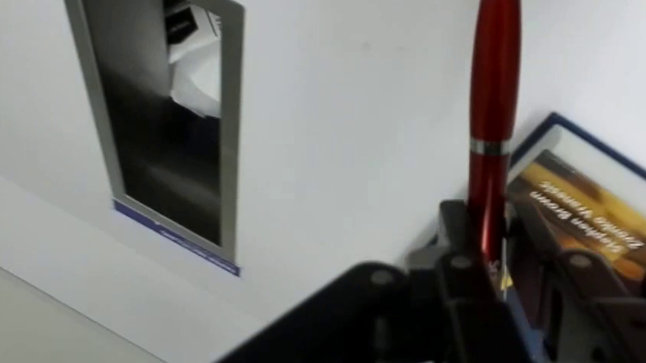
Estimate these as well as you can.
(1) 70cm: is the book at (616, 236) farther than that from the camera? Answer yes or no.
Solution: No.
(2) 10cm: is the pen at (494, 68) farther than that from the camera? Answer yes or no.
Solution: Yes.
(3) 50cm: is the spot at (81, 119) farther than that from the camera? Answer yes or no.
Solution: Yes.
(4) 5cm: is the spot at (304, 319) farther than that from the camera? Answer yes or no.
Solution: Yes.
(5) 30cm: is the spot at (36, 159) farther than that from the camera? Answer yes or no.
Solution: Yes.
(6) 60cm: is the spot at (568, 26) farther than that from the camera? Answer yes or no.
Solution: No.
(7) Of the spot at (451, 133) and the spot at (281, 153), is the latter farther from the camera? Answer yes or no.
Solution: Yes.
